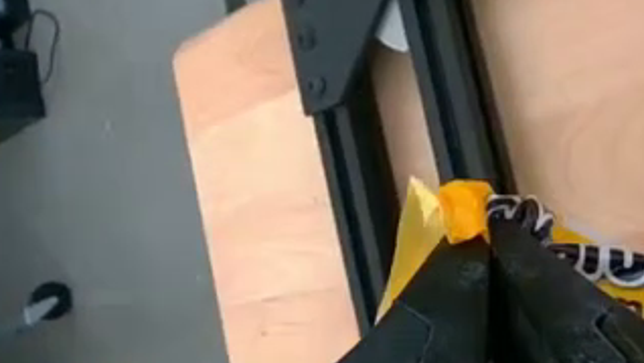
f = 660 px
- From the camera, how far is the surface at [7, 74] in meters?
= 2.30
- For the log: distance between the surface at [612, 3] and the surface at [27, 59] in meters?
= 2.42
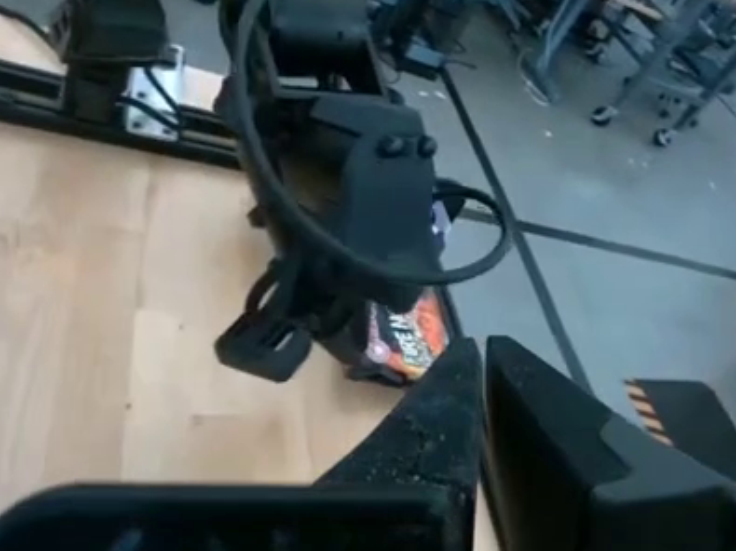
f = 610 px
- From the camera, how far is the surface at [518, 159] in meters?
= 2.90
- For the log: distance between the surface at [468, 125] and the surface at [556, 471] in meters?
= 2.99
